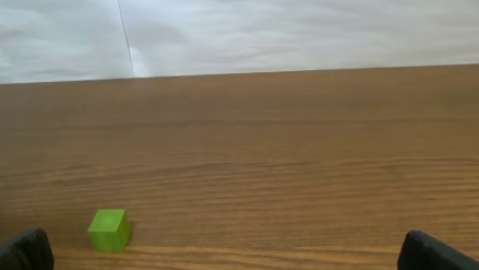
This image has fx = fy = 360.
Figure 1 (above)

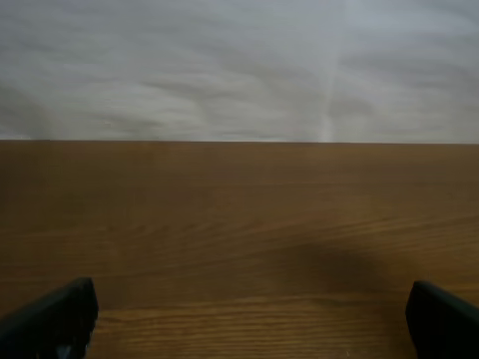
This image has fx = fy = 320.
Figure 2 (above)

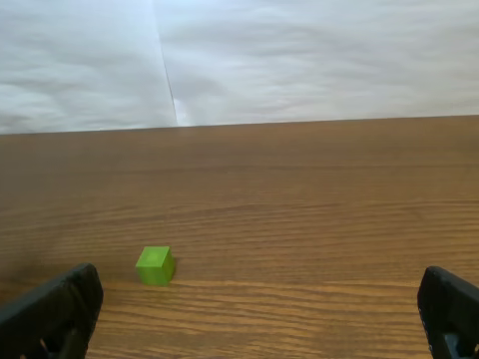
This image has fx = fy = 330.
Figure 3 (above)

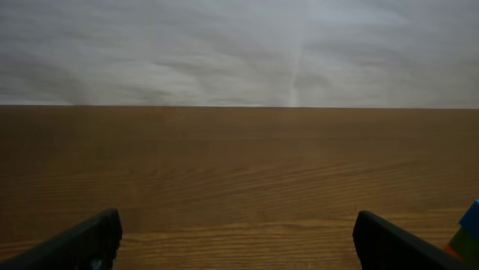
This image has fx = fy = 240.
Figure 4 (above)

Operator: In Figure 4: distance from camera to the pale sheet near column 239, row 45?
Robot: roughly 58.0 centimeters
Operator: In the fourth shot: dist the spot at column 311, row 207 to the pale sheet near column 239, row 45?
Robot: roughly 40.6 centimeters
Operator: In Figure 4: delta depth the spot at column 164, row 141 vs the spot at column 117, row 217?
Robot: roughly 37.9 centimeters
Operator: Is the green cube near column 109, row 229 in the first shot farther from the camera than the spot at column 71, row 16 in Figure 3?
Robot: no
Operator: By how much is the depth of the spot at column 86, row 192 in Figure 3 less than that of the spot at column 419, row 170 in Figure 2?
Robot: 9.5 centimeters
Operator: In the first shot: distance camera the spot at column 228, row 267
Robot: roughly 29.3 centimeters
